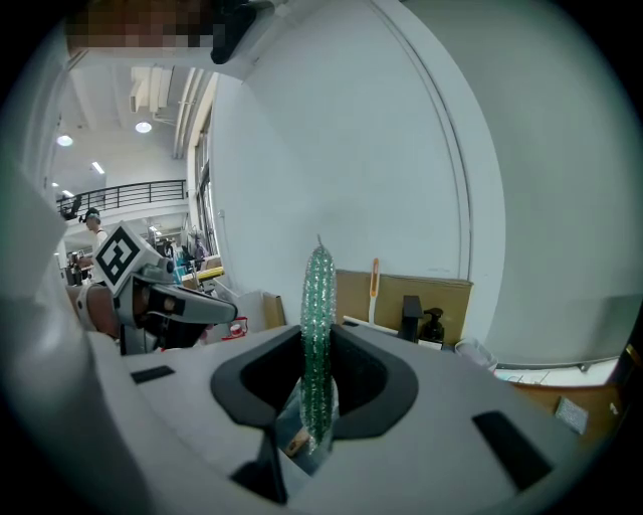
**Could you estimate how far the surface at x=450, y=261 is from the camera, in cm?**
35.9

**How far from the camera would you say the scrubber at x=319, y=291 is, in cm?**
9.9

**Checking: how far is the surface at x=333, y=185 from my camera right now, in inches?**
22.5

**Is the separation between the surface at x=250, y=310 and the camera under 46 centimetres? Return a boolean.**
false

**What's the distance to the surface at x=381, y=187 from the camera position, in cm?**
45.7

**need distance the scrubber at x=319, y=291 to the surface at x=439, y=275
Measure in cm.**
46.2

